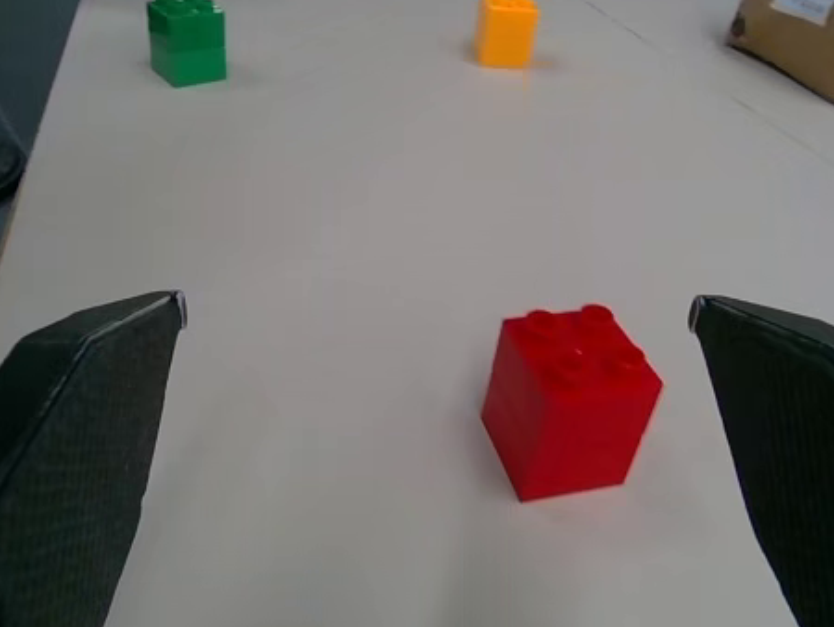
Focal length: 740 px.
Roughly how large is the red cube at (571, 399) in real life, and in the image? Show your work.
Actual size ≈ 4.6 cm
Edge pixels: (556, 312), (587, 489)
Apparent size = sqrt((587 - 556)^2 + (489 - 312)^2) = 180 px
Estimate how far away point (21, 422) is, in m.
0.062
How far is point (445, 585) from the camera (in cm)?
16.5
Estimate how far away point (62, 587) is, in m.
0.064
